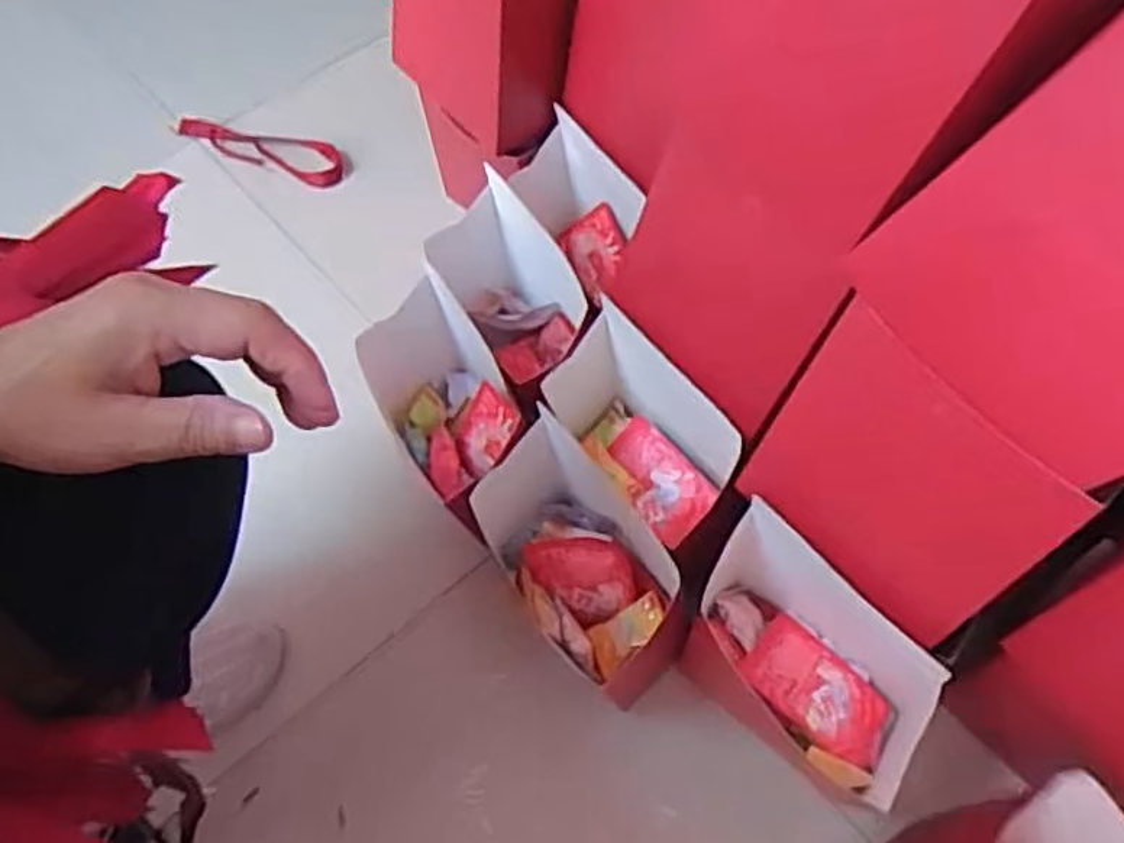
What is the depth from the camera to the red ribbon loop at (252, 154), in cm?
98.0
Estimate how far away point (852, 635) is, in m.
0.56
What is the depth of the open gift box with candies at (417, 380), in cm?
71.4
